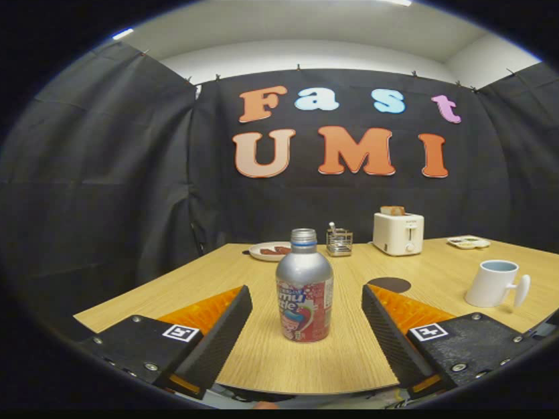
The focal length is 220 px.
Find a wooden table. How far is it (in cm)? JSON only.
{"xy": [270, 365], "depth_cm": 18.8}
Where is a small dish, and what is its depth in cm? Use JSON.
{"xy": [468, 241], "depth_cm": 65.6}
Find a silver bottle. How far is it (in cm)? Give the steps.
Position in the image: (304, 286)
Edges: (276, 285), (333, 285)
Span in the image = 333 - 276 = 57 px
Physical span ≈ 6.3 cm
Depth = focal length · physical span / span in the image = 220 · 6.3 / 57 = 24.3 cm
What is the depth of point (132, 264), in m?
0.676
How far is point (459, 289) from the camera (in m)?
0.340
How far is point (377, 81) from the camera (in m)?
0.878
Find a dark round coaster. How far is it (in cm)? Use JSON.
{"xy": [389, 284], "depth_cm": 43.3}
